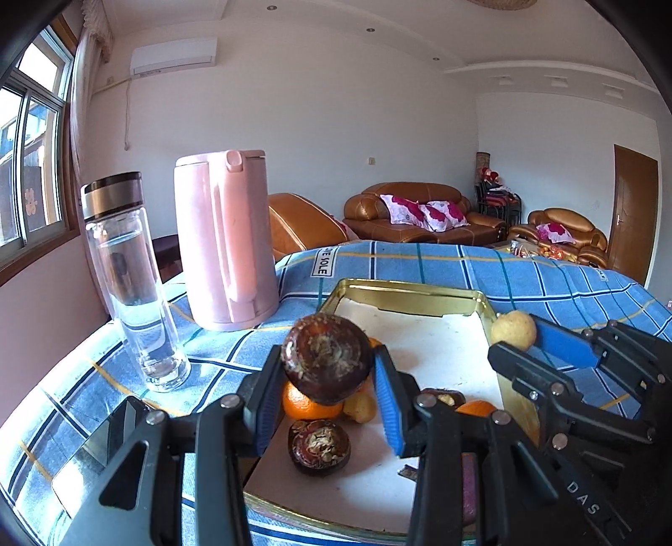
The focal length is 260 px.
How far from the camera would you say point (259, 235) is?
0.313 meters

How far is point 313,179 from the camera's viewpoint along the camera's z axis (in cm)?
246.4

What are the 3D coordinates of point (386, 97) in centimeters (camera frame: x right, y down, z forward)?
(70.6, -231.6, 244.8)

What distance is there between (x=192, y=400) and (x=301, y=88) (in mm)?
2775

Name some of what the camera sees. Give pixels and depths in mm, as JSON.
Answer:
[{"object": "blue checked cloth", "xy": [441, 262], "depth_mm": 394}, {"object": "gold tray", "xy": [413, 290], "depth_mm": 326}]

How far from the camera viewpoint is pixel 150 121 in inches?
57.90

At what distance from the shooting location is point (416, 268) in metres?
0.392

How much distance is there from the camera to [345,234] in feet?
4.151

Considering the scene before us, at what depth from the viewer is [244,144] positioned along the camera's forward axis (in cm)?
200.7

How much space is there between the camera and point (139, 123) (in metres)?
1.420

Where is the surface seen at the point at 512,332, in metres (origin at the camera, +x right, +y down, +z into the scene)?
(0.097, 0.024, 0.109)

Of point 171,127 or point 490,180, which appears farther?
point 490,180

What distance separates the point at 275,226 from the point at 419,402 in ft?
4.293

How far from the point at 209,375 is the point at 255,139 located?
2382 millimetres

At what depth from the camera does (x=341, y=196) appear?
2.669 meters

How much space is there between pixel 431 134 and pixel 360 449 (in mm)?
3865

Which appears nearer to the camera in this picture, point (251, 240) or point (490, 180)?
point (251, 240)

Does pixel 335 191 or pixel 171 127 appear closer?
pixel 171 127
